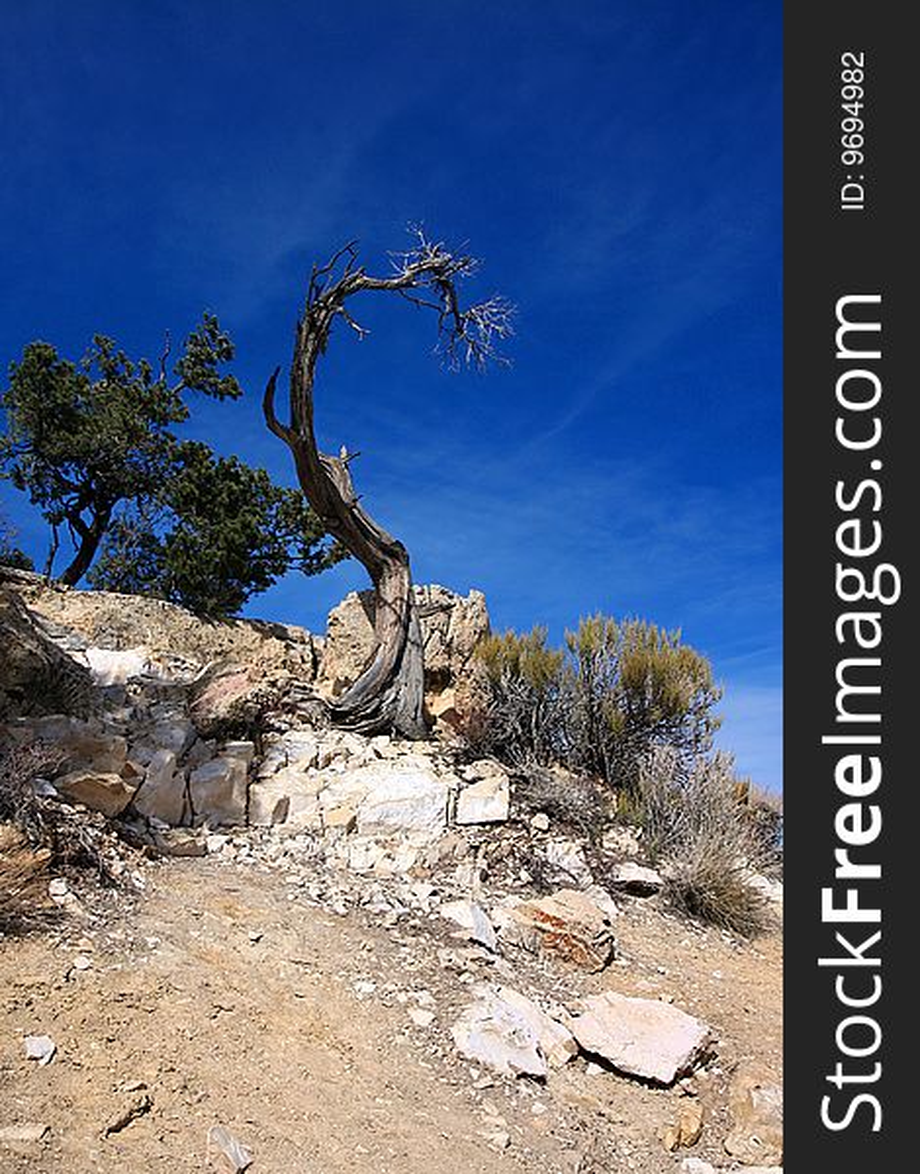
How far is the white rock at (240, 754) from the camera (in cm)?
750.0
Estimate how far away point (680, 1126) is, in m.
4.285
